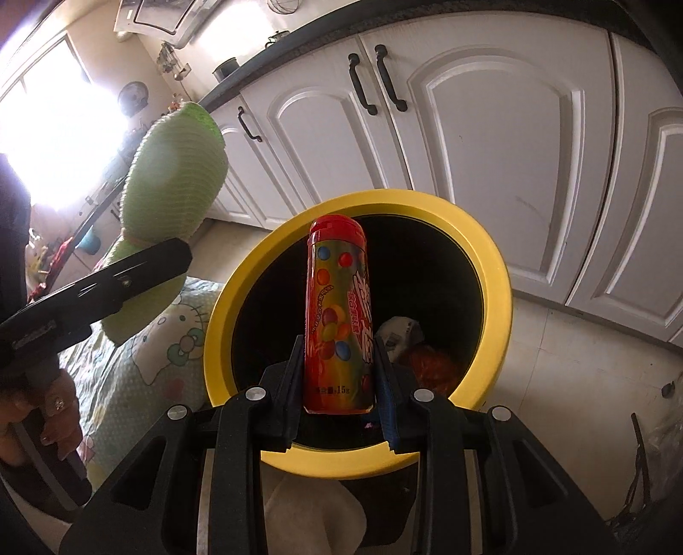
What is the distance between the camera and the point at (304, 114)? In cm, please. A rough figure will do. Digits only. 50
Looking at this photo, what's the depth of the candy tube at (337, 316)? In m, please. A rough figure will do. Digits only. 0.10
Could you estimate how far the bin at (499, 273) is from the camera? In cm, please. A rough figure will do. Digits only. 16
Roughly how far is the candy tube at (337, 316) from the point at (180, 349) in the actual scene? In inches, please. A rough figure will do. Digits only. 8
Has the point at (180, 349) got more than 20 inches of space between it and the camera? No
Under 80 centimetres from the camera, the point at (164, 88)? No
